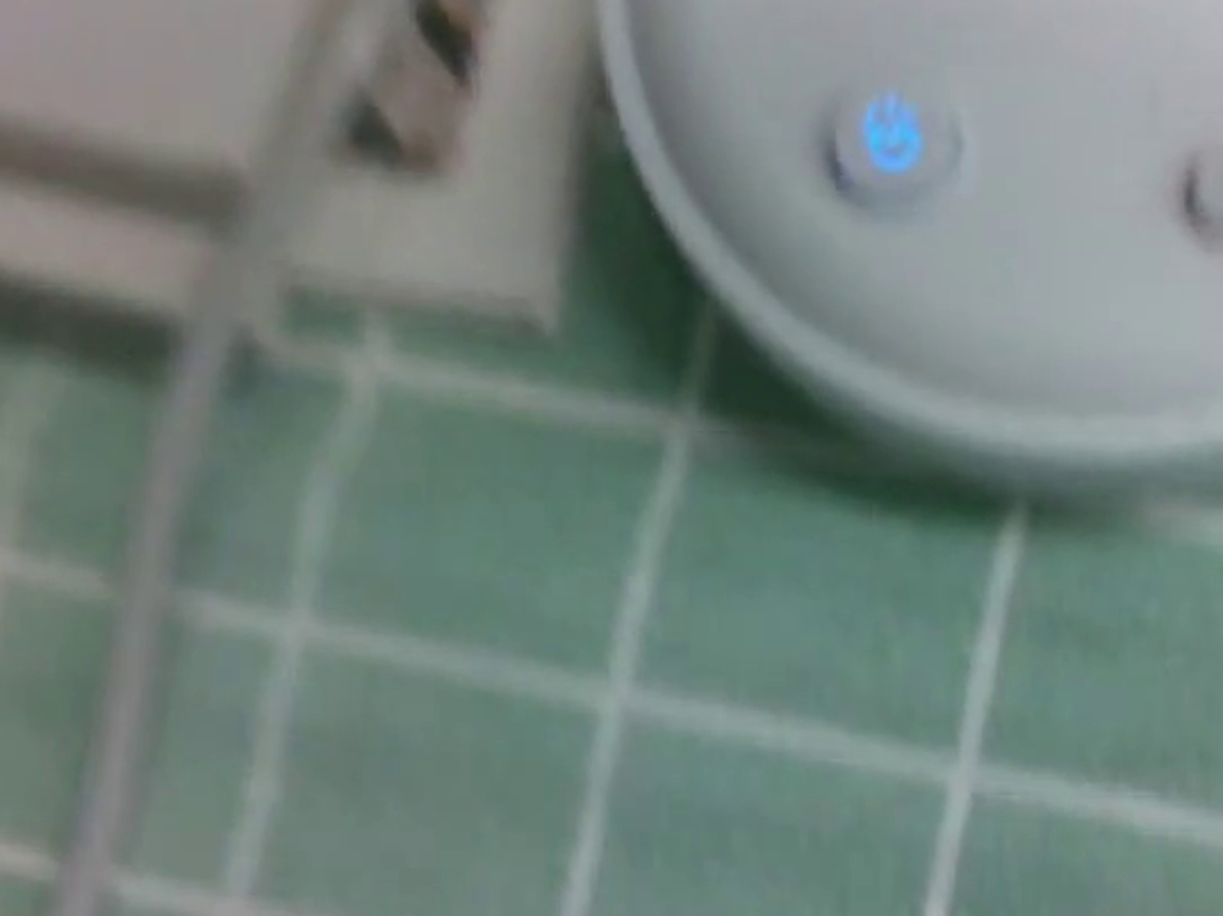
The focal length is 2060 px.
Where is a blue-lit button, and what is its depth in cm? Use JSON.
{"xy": [896, 135], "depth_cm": 25.3}
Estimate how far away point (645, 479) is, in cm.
28.6
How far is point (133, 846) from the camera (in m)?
0.288
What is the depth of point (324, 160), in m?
0.293
